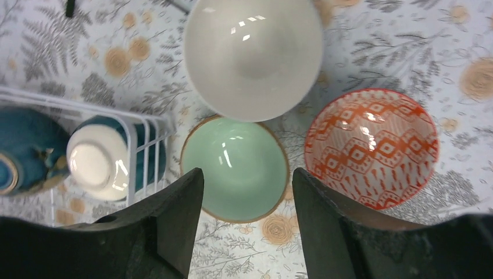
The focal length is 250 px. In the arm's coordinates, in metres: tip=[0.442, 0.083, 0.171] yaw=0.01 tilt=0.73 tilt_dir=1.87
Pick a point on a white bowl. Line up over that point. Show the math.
White bowl: at (253, 56)
Spot straight below the gripper: (275, 142)
Error right in the picture ~ -0.014 m
Error up in the picture ~ 0.077 m
Picture right, in the arm's axes = (cos(yaw), sin(yaw)) = (cos(0.01), sin(0.01)) = (1.000, 0.010)
Picture up, in the arm's axes = (-sin(yaw), cos(yaw)) = (-0.010, 1.000)
Move = error right * picture right + error up * picture up = -0.014 * (1.000, 0.010) + 0.077 * (-0.010, 1.000) = (-0.015, 0.077) m
New position = tip + move = (0.442, 0.083) + (-0.015, 0.077) = (0.427, 0.160) m
Length of the move = sqrt((-0.015)**2 + 0.077**2) = 0.078 m
Lined up already (within 0.02 m)? 0.078 >= 0.02, so no
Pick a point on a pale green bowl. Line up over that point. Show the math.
Pale green bowl: at (235, 168)
Spot straight below the gripper: (275, 142)
Error right in the picture ~ -0.055 m
Error up in the picture ~ -0.043 m
Picture right, in the arm's axes = (cos(yaw), sin(yaw)) = (cos(0.01), sin(0.01)) = (1.000, 0.010)
Picture up, in the arm's axes = (-sin(yaw), cos(yaw)) = (-0.010, 1.000)
Move = error right * picture right + error up * picture up = -0.055 * (1.000, 0.010) + (-0.043) * (-0.010, 1.000) = (-0.055, -0.044) m
New position = tip + move = (0.442, 0.083) + (-0.055, -0.044) = (0.387, 0.039) m
Length of the move = sqrt((-0.055)**2 + (-0.044)**2) = 0.070 m
Lined up already (within 0.02 m)? 0.070 >= 0.02, so no
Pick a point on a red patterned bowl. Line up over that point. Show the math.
Red patterned bowl: at (372, 147)
Spot straight below the gripper: (275, 142)
Error right in the picture ~ 0.100 m
Error up in the picture ~ -0.013 m
Picture right, in the arm's axes = (cos(yaw), sin(yaw)) = (cos(0.01), sin(0.01)) = (1.000, 0.010)
Picture up, in the arm's axes = (-sin(yaw), cos(yaw)) = (-0.010, 1.000)
Move = error right * picture right + error up * picture up = 0.100 * (1.000, 0.010) + (-0.013) * (-0.010, 1.000) = (0.100, -0.012) m
New position = tip + move = (0.442, 0.083) + (0.100, -0.012) = (0.542, 0.071) m
Length of the move = sqrt(0.100**2 + (-0.012)**2) = 0.101 m
Lined up already (within 0.02 m)? 0.101 >= 0.02, so no
